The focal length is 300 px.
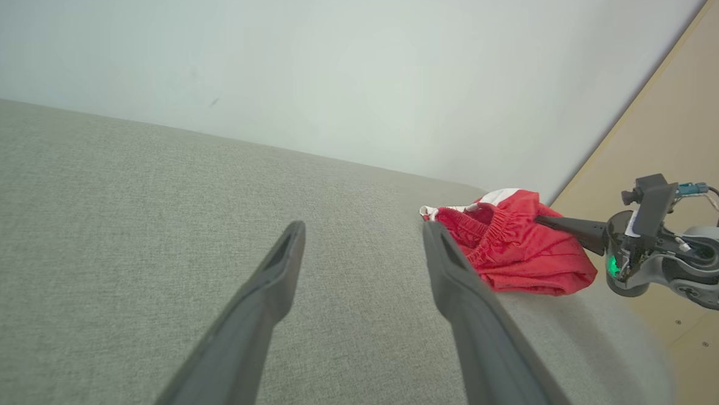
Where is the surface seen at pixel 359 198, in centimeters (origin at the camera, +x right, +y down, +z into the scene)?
(0.1, -0.5, 37.1)

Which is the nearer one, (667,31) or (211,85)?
(211,85)

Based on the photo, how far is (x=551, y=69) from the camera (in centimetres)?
72.6

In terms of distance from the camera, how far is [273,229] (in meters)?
0.257

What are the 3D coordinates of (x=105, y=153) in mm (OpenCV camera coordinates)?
(-226, -44, 258)

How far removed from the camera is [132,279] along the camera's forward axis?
0.172 meters

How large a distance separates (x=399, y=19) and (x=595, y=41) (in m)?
0.569

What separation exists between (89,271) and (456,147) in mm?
730

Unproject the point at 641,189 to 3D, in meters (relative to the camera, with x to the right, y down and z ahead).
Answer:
(0.261, -0.013, 0.260)

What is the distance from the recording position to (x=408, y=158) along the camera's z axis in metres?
0.707

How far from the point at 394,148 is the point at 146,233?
1.787 feet

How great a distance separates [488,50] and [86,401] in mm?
769

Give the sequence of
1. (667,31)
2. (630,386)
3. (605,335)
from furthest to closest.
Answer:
(667,31), (605,335), (630,386)

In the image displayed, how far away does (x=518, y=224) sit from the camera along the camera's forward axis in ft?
1.128

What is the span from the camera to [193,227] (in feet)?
0.731

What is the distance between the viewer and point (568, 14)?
0.659 m

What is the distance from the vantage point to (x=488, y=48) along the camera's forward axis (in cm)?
63.0

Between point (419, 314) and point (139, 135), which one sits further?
point (139, 135)

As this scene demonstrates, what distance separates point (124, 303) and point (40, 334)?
3.7 centimetres

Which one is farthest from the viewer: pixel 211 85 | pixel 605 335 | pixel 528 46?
pixel 528 46

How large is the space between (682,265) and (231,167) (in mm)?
458

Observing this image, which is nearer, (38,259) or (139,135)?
(38,259)

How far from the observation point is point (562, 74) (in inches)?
29.50
